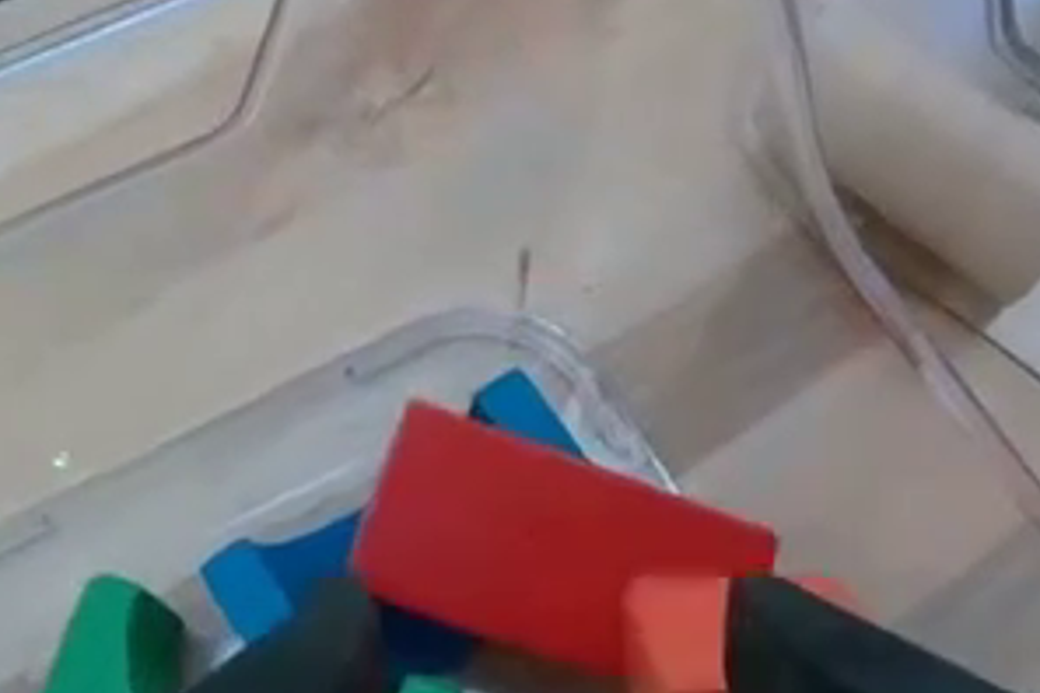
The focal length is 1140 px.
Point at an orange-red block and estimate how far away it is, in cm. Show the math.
Position in the image: (512, 533)
Edge pixels: (527, 650), (595, 467)
Size in pixels = √((595 − 527)² + (650 − 467)²) = 195 px
Actual size ≈ 2.7 cm
Depth = focal length × actual size ÷ size in pixels = 1140 × 2.7 ÷ 195 = 15.8 cm
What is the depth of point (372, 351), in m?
0.227
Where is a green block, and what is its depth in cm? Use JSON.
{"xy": [113, 670], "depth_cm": 17.6}
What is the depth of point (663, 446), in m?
0.219
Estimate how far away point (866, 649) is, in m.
0.087
